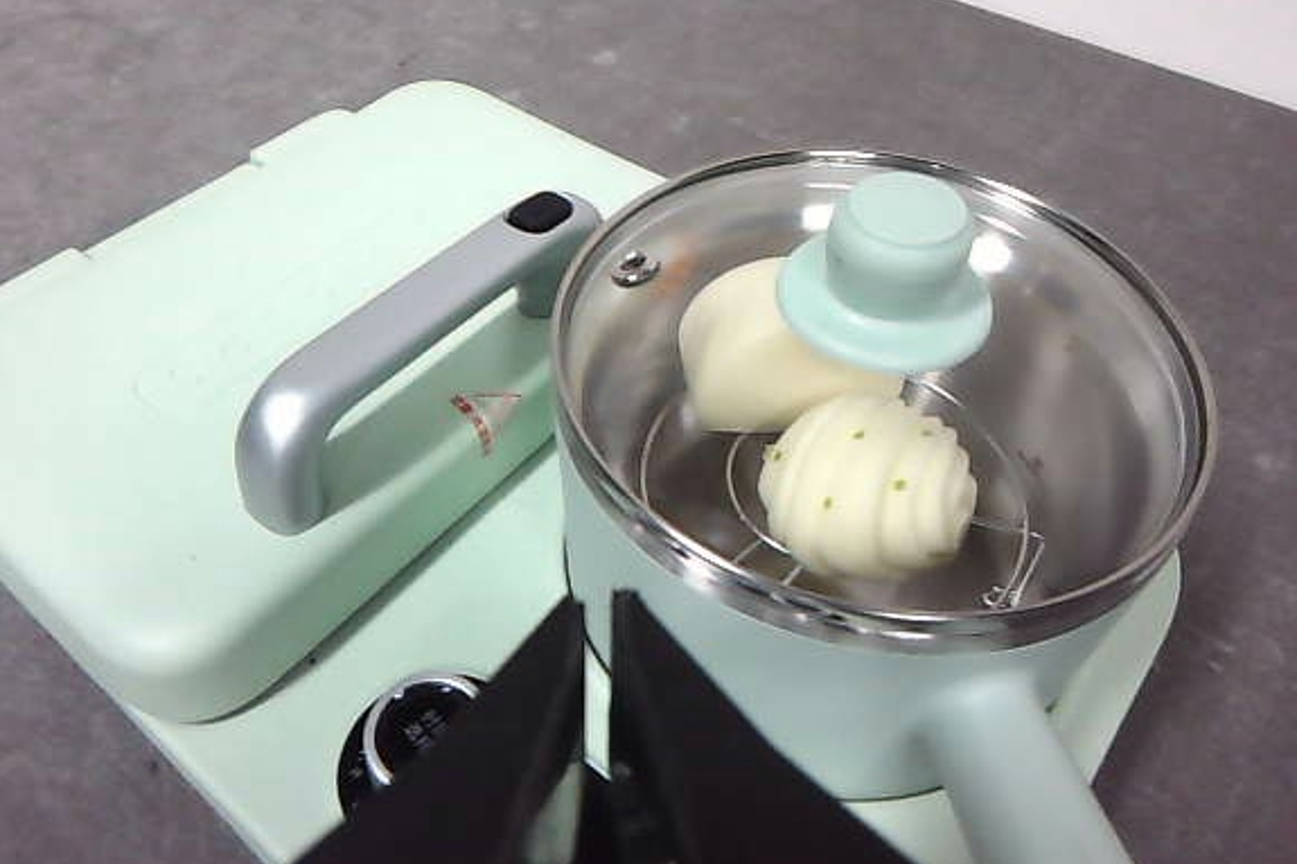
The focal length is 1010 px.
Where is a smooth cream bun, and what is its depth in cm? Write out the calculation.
Pixel: (750, 353)
Endpoints: (756, 263), (800, 414)
Size in the image = √((800 − 756)² + (414 − 263)²) = 157 px
Real size ≈ 4.7 cm
Depth = focal length × real size / size in the image = 1010 × 4.7 / 157 = 30.2 cm
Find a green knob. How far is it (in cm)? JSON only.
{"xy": [885, 267], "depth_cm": 22.0}
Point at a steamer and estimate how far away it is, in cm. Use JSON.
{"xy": [759, 659], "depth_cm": 22.4}
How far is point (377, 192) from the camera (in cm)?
38.8
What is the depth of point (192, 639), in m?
0.26
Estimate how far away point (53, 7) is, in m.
0.67
